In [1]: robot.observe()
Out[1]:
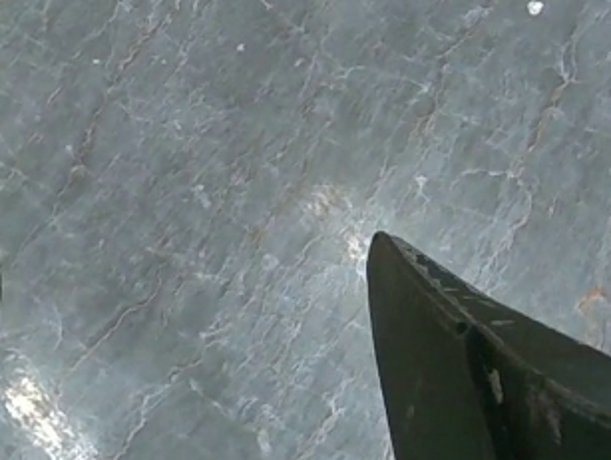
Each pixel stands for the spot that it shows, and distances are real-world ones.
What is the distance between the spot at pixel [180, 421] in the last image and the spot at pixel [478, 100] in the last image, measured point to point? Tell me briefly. That's roughly 18.8 centimetres.
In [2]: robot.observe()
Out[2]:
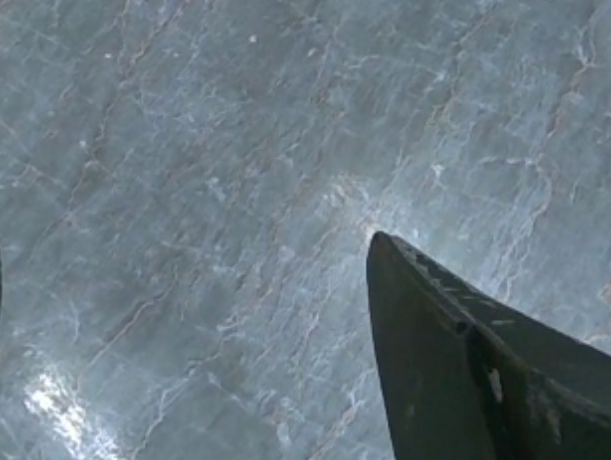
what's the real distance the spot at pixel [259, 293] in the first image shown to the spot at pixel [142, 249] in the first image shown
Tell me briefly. Roughly 5.2 centimetres in a straight line.
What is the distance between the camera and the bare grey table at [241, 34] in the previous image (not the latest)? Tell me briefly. Looks like 33.5 centimetres.
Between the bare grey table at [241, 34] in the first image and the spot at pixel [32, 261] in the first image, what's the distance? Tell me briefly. It comes to 13.2 centimetres.
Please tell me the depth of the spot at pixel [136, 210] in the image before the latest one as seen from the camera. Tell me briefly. Maybe 32.1 centimetres.
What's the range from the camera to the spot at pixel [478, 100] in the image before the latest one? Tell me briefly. About 35.4 centimetres.
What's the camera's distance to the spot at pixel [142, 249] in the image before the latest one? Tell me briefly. Somewhere near 32.0 centimetres.
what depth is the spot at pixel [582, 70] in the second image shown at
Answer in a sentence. The spot at pixel [582, 70] in the second image shown sits about 35.7 centimetres away.
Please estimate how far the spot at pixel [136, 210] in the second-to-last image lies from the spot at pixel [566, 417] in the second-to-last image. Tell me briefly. Roughly 26.4 centimetres in a straight line.
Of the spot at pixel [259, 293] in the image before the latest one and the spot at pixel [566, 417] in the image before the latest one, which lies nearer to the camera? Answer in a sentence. Pretty sure it's the spot at pixel [566, 417] in the image before the latest one.
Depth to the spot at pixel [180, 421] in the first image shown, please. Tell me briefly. About 31.8 centimetres.
